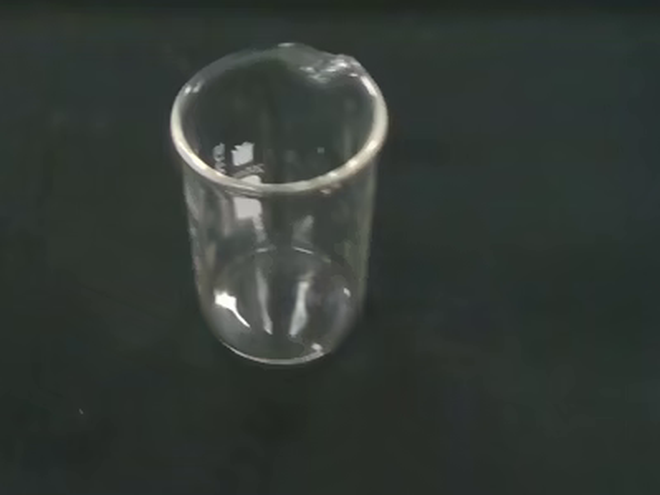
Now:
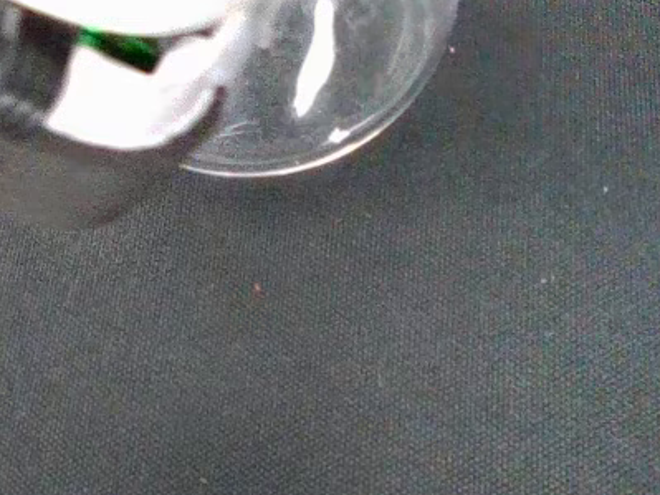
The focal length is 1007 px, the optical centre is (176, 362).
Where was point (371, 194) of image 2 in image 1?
[325, 371]
